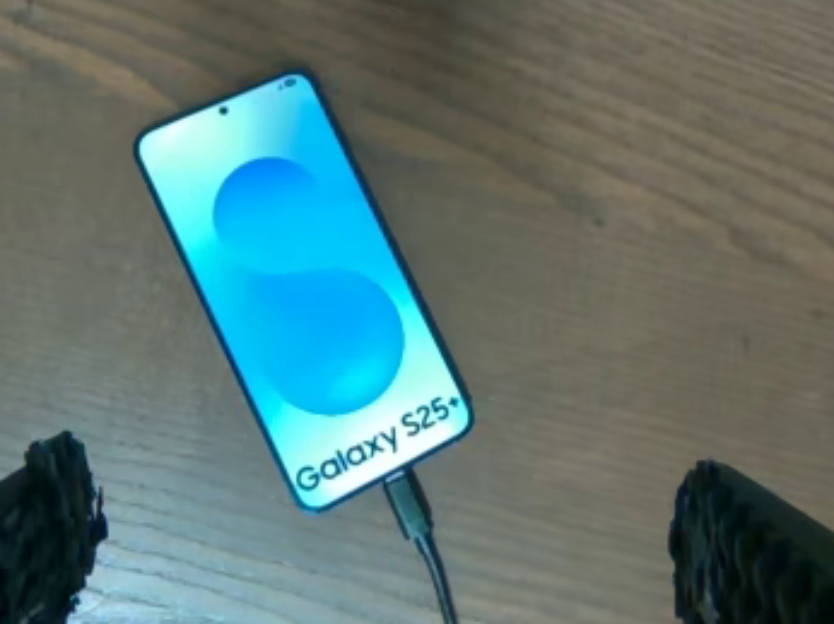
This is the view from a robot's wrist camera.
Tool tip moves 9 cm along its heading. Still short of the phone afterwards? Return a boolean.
True
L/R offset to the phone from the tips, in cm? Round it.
It's 4 cm left.
